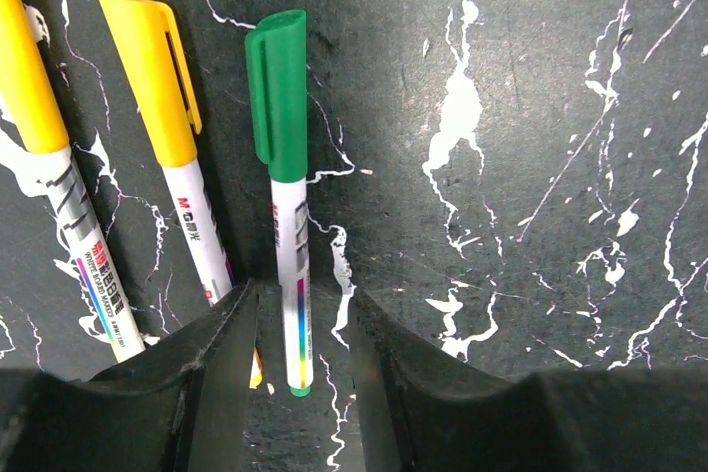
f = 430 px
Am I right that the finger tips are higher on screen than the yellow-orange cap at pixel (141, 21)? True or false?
false

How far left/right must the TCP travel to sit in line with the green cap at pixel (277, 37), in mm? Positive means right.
-4

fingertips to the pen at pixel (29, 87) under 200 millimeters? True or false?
true

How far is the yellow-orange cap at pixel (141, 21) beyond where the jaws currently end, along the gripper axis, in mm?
16

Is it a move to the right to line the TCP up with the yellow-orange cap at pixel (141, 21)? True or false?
false

